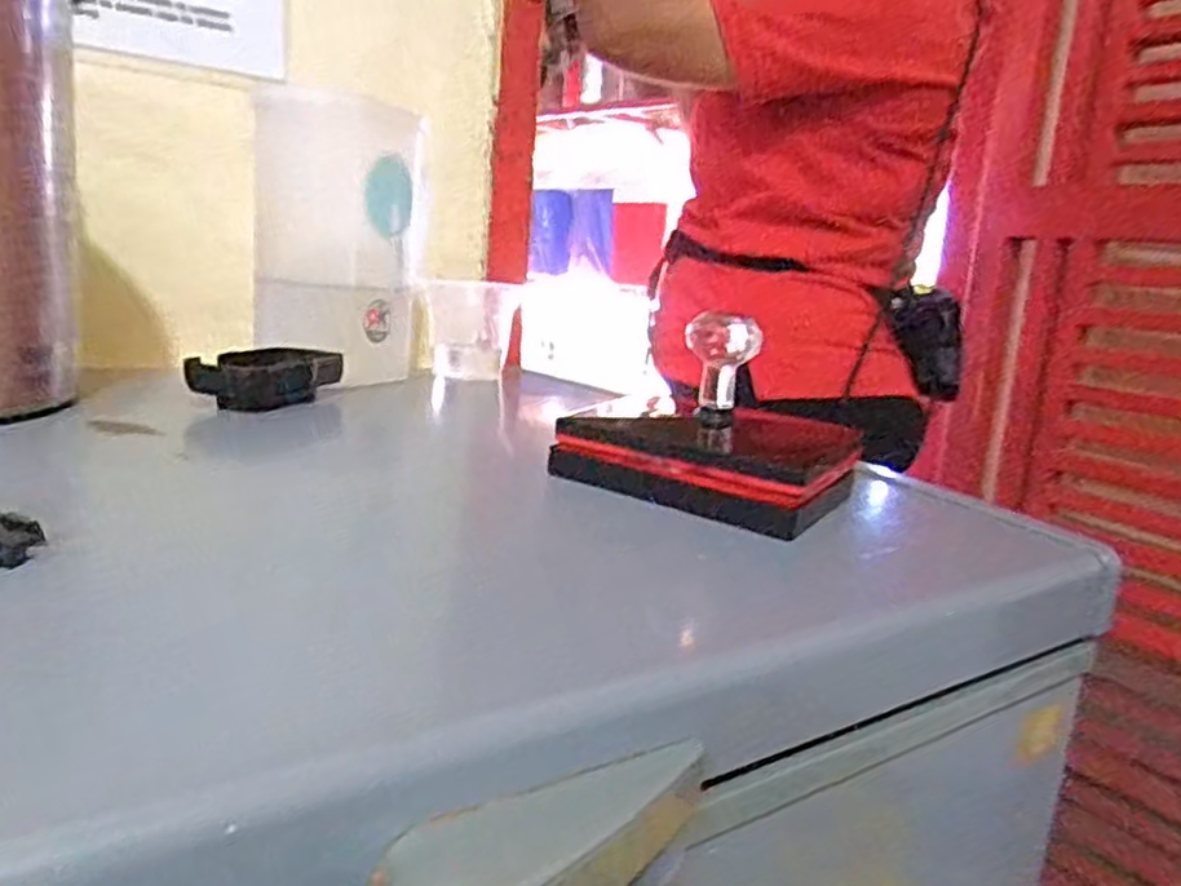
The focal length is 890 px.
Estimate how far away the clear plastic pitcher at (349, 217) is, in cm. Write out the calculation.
Endpoints: (341, 94), (341, 386)
Actual size ≈ 21.0 cm
Apparent size = 386 − 94 = 292 px
Depth = focal length × actual size / apparent size = 890 × 21.0 / 292 = 64.0 cm
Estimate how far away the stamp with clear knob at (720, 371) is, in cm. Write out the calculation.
Endpoints: (746, 317), (706, 448)
Actual size ≈ 6.5 cm
Apparent size = √((746 − 706)² + (448 − 317)²) = 137 px
Depth = focal length × actual size / apparent size = 890 × 6.5 / 137 = 42.2 cm
